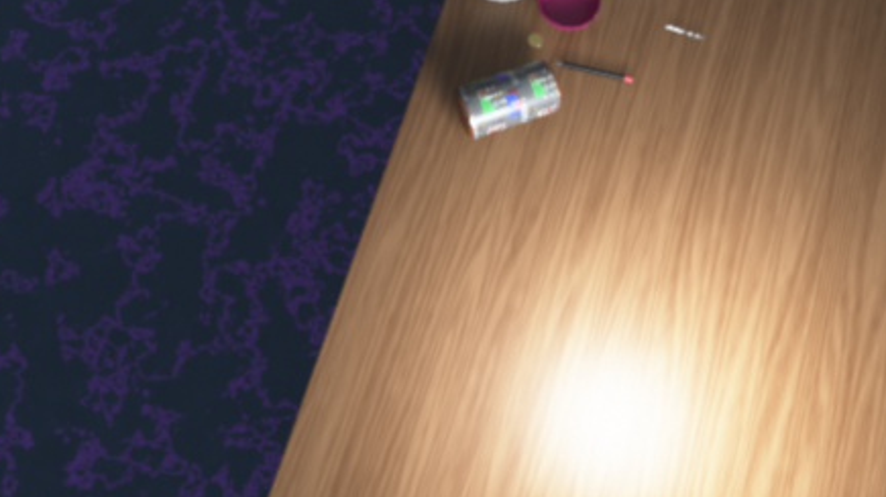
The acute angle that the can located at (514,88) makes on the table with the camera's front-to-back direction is 67 degrees.
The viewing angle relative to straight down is 9 degrees.
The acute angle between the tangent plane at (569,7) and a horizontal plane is 0 degrees.
